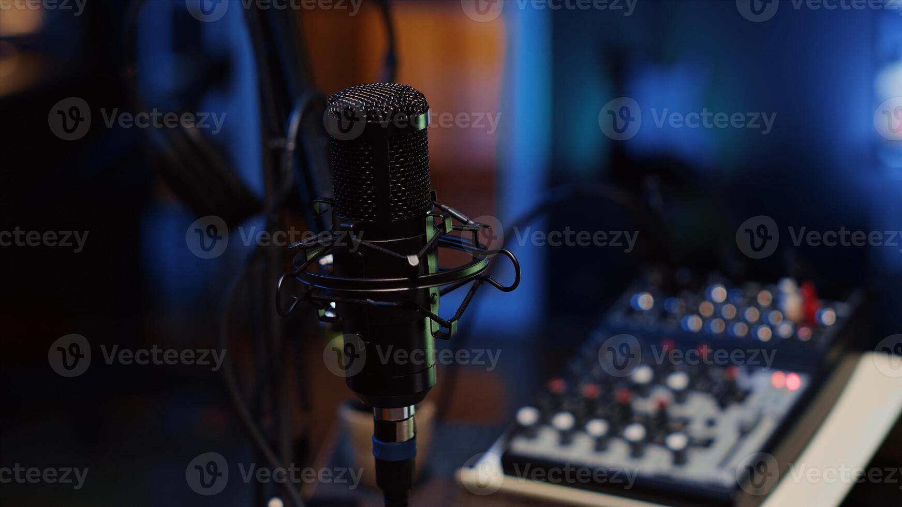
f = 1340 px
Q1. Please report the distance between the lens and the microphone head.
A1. About 23.9 inches

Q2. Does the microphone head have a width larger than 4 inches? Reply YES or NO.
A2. NO

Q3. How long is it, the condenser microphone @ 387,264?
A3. About 7.7 inches

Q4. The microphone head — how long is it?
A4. About 2.5 inches

